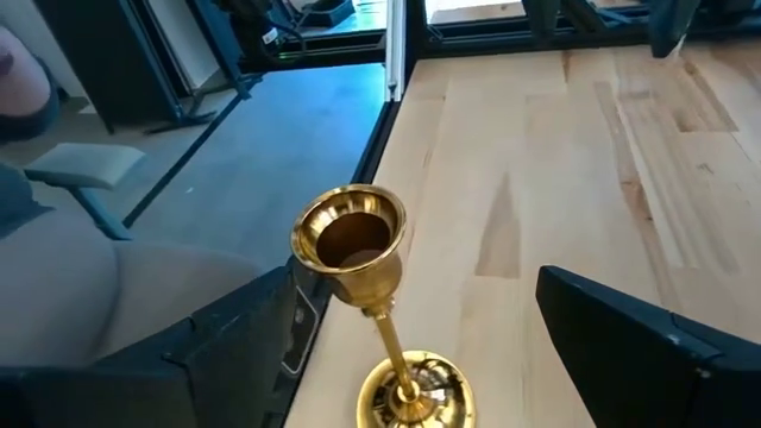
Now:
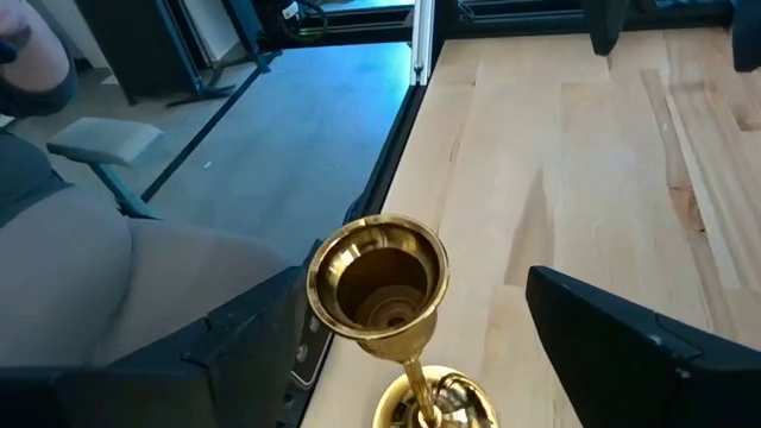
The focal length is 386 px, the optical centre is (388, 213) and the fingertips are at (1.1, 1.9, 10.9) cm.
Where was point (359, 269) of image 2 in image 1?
[336, 233]
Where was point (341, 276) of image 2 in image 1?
[321, 233]
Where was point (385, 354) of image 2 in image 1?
[357, 299]
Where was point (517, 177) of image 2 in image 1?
[486, 181]
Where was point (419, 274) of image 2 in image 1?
[385, 236]
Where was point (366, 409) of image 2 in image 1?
[351, 394]
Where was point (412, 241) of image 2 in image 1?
[377, 204]
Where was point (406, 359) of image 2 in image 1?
[378, 312]
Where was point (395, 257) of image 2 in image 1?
[365, 223]
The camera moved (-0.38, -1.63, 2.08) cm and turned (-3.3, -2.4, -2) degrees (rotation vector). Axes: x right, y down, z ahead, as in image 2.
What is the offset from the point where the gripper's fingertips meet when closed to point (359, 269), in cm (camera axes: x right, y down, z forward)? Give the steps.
In image 1: (336, 233)
Lens distortion: small
Corrected for the turn = (336, 233) rotated by (3.3, 2.4, 2) degrees = (352, 209)
Disparity in y = 209 − 269 = -60 px
Pixels from centre = 209 − 213 = -4 px
Depth = (focal length × move down − pixels from centre × move ahead) ÷ disparity = (386 × (-1.63) − (-4) × 2.08) ÷ (-60) = (-629.18 − (-8.32)) ÷ (-60) = -620.86 ÷ (-60) = 10.3 cm
Right of the camera = (x − centre x) × depth ÷ focal length = (359 − 388) × 10.3 ÷ 386 = -0.8 cm
Down from the camera = (y − centre y) × depth ÷ focal length = (269 − 213) × 10.3 ÷ 386 = 1.5 cm
From the fingertips = (right, down, depth) − fingertips = (-0.8, 1.5, 10.3) − (1.1, 1.9, 10.9) = (-1.9, -0.4, -0.6) cm
Between the fingers? yes
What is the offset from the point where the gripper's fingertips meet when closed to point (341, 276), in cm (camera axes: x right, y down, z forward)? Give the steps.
In image 1: (321, 233)
Lens distortion: small
Corrected for the turn = (321, 233) rotated by (3.3, 2.4, 2) degrees = (337, 209)
Disparity in y = 209 − 276 = -67 px
Pixels from centre = 209 − 213 = -4 px
Depth = (focal length × move down − pixels from centre × move ahead) ÷ disparity = (386 × (-1.63) − (-4) × 2.08) ÷ (-67) = (-629.18 − (-8.32)) ÷ (-67) = -620.86 ÷ (-67) = 9.3 cm
Right of the camera = (x − centre x) × depth ÷ focal length = (341 − 388) × 9.3 ÷ 386 = -1.1 cm
Down from the camera = (y − centre y) × depth ÷ focal length = (276 − 213) × 9.3 ÷ 386 = 1.5 cm
From the fingertips = (right, down, depth) − fingertips = (-1.1, 1.5, 9.3) − (1.1, 1.9, 10.9) = (-2.2, -0.4, -1.6) cm
Between the fingers? maybe
